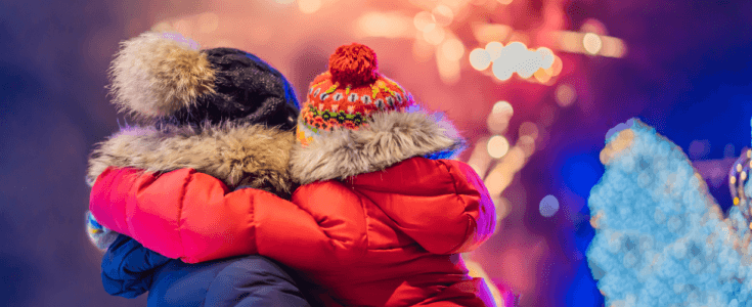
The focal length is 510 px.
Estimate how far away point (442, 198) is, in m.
0.662
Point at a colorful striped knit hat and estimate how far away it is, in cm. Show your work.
Location: (349, 94)
Edge pixels: (298, 124), (383, 75)
Span in pixels = √((383 - 298)² + (124 - 75)²) = 98 px
Physical span ≈ 13.4 cm
Depth = focal length × physical span / span in pixels = 510 × 13.4 / 98 = 69.7 cm
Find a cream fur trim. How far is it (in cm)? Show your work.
Location: (204, 152)
Edge pixels: (97, 148), (288, 159)
Span in pixels = √((288 - 97)² + (159 - 148)²) = 191 px
Physical span ≈ 26.0 cm
Depth = focal length × physical span / span in pixels = 510 × 26.0 / 191 = 69.4 cm
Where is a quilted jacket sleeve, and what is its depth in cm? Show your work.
Location: (217, 219)
Edge pixels: (92, 196), (358, 246)
Span in pixels = √((358 - 92)² + (246 - 196)²) = 271 px
Physical span ≈ 33.3 cm
Depth = focal length × physical span / span in pixels = 510 × 33.3 / 271 = 62.7 cm
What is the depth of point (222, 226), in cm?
60.6
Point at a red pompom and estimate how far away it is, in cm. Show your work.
Location: (353, 64)
Edge pixels: (329, 63), (377, 68)
Span in pixels = √((377 - 329)² + (68 - 63)²) = 48 px
Physical span ≈ 6.4 cm
Depth = focal length × physical span / span in pixels = 510 × 6.4 / 48 = 68.0 cm
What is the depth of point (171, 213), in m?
0.622
